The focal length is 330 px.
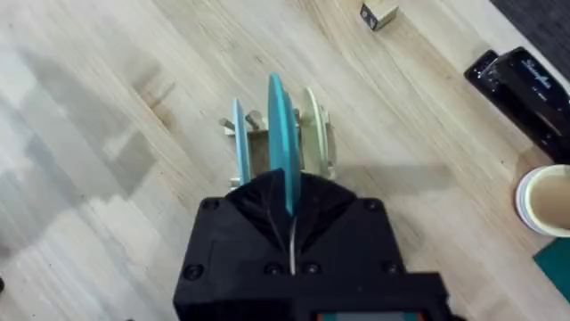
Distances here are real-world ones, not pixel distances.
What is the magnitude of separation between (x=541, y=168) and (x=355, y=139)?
0.683 ft

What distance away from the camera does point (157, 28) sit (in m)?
0.42

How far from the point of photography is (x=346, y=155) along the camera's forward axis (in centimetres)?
39.7

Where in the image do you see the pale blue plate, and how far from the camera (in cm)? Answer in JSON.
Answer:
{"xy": [240, 140], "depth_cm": 28.6}

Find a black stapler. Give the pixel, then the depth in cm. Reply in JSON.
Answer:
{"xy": [522, 85], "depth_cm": 33.8}

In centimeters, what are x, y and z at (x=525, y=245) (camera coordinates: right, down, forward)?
(27.4, 10.4, 37.7)

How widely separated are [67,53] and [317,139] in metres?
0.37

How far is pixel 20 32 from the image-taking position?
0.43 metres

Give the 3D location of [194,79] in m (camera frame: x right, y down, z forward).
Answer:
(-0.120, -0.097, 0.416)

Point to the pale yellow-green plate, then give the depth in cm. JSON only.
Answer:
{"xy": [317, 134], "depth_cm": 28.4}

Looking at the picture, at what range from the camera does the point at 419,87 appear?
0.40 metres

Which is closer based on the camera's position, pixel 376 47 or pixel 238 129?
pixel 238 129

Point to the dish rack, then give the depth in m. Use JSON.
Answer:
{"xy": [254, 125], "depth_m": 0.394}

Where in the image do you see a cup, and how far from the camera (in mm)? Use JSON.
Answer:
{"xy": [543, 201], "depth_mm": 346}

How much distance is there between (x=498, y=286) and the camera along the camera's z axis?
37.7 cm

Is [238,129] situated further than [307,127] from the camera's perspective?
No

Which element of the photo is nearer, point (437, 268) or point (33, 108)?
point (437, 268)

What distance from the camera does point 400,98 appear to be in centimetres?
39.7

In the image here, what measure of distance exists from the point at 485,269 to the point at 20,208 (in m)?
0.58

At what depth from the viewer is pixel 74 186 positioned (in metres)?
0.42

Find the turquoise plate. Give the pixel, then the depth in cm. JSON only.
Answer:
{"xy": [282, 134], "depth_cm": 17.9}

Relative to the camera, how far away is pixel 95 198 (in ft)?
1.36

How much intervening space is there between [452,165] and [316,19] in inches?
9.63
